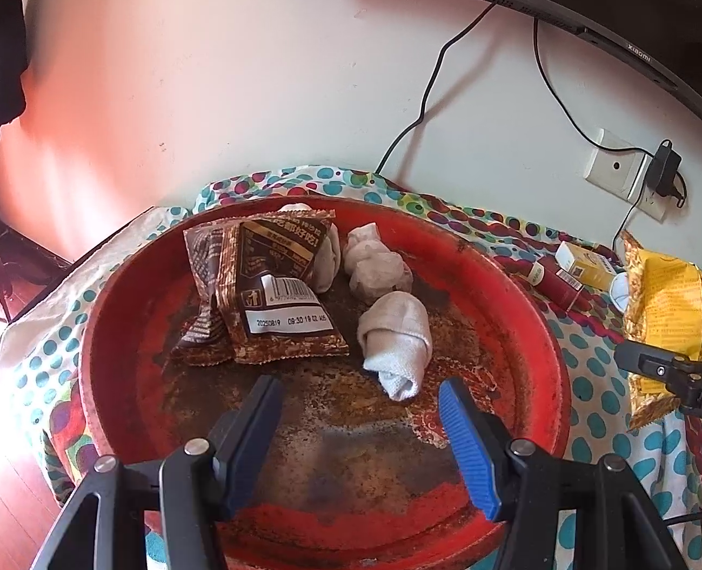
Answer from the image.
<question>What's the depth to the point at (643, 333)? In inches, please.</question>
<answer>5.9 in</answer>
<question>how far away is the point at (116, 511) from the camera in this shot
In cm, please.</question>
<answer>4.5 cm</answer>
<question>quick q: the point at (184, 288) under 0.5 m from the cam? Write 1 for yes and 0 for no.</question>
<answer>1</answer>
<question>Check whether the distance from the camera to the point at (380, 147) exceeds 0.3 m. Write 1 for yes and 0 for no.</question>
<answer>1</answer>
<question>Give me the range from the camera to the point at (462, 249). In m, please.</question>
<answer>0.305 m</answer>
